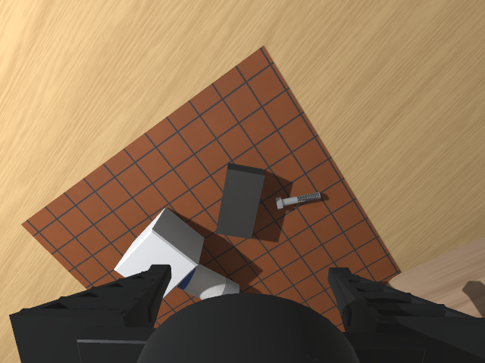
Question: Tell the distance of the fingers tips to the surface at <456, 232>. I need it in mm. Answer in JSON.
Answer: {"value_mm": 231}

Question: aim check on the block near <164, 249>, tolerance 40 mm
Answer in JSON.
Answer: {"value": false}

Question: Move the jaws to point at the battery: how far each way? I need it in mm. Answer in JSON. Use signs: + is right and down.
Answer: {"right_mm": -36, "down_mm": 73}

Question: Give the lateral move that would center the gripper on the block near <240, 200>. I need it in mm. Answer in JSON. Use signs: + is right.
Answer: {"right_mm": -7}

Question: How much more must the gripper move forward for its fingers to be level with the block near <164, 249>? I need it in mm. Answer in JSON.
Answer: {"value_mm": 71}

